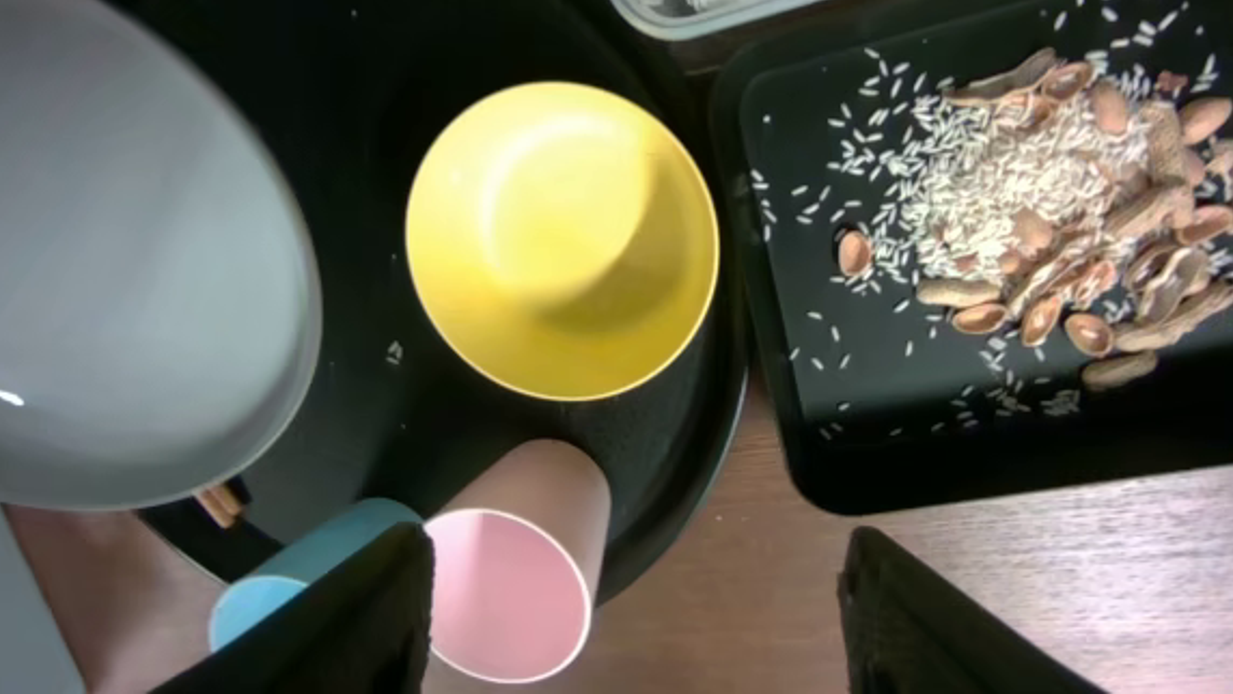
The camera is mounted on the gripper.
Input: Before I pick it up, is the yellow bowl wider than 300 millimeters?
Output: no
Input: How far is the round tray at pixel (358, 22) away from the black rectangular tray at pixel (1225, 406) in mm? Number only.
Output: 390
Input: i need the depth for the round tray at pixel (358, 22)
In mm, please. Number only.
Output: 300
